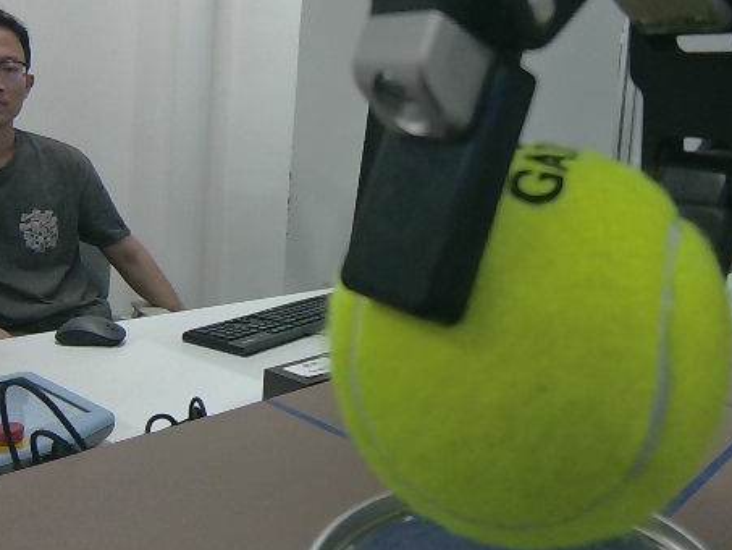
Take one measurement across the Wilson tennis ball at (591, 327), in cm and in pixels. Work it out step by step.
True span ≈ 6.9 cm
Endpoints: (387, 485), (705, 241)
Span in pixels = sqrt((705 - 387)^2 + (485 - 241)^2) = 401 px
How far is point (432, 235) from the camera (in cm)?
10.8
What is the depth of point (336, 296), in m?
0.129
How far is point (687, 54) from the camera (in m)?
0.175
